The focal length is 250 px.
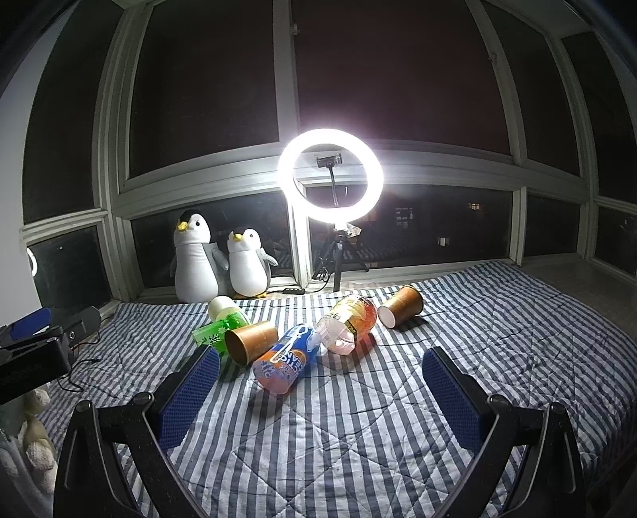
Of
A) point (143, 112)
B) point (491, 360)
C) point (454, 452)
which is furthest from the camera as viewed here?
point (143, 112)

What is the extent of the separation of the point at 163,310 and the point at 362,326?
0.608 meters

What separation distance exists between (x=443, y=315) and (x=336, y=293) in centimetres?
29.9

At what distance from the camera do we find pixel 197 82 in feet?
1.917

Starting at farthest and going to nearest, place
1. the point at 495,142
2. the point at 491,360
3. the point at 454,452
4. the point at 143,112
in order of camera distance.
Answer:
the point at 495,142
the point at 143,112
the point at 491,360
the point at 454,452

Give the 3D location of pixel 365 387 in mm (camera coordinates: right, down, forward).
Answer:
(72, 175, 353)

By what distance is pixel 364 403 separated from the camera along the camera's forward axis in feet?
1.054

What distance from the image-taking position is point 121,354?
43.0 centimetres

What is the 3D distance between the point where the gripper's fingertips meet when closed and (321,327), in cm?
30.9

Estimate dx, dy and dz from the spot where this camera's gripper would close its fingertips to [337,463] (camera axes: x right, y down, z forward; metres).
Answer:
(0.020, 0.185, 0.100)

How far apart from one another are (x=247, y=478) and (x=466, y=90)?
4.071ft

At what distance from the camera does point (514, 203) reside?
77.6 cm

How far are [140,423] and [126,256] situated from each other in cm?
102.0

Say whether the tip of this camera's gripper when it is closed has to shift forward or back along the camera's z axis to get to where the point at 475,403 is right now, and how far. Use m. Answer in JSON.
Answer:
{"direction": "back", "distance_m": 0.065}

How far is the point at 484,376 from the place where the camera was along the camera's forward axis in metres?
0.320

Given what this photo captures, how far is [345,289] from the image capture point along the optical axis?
2.387 ft

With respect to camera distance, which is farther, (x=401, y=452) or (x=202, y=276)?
(x=202, y=276)

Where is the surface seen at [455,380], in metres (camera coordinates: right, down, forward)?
(0.054, 0.041, 0.081)

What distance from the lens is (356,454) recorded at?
240mm

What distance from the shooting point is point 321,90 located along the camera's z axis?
639 millimetres

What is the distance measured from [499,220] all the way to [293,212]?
841 mm

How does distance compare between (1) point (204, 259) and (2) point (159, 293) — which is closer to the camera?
(1) point (204, 259)

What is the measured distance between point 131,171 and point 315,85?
0.742 meters

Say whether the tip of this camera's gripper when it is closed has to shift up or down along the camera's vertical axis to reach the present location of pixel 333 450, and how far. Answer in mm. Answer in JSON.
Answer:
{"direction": "down", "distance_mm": 179}

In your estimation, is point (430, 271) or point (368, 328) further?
point (430, 271)

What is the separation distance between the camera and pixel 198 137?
659mm

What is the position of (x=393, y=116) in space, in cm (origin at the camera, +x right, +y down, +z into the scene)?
(24.8, -53.7, 67.5)
